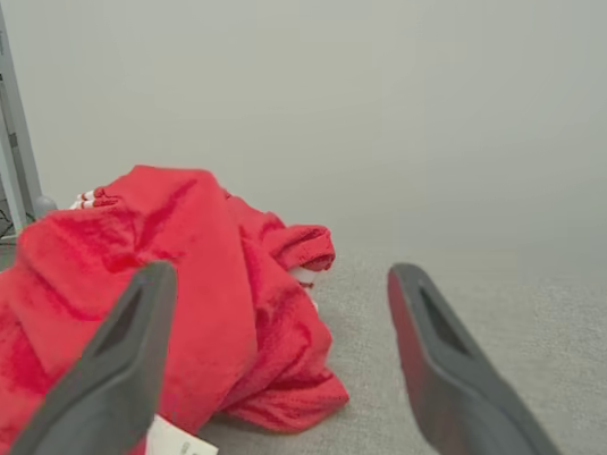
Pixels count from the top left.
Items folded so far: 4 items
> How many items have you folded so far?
4 items
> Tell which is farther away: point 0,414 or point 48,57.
Looks like point 48,57.
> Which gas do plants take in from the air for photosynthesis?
Carbon dioxide
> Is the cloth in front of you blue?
No, the cloth in front of you is red.
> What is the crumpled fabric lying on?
A grey surface
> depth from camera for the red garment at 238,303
About 251 mm from the camera.
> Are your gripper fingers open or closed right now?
Open
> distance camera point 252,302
I'd estimate 272 mm.
